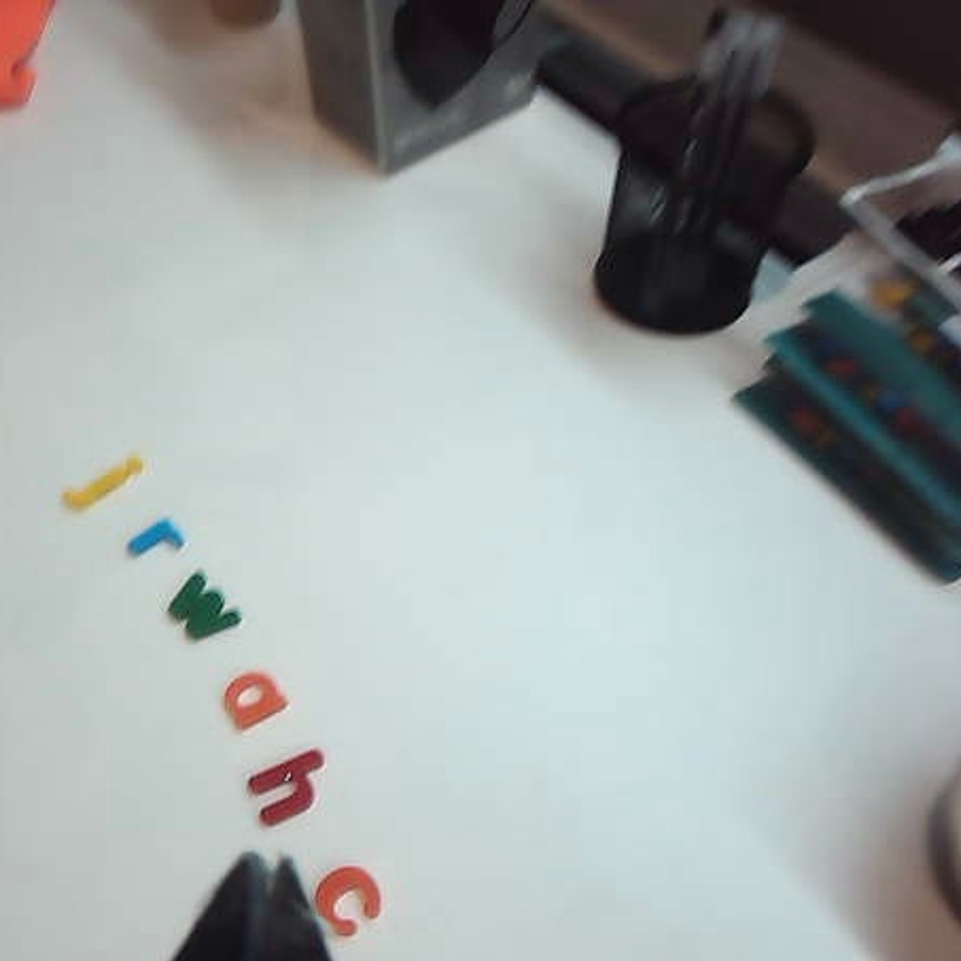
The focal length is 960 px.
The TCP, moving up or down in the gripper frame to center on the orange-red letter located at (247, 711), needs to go 8 inches down.
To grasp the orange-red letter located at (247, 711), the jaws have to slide left.
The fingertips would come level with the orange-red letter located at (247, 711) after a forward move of 9 inches.
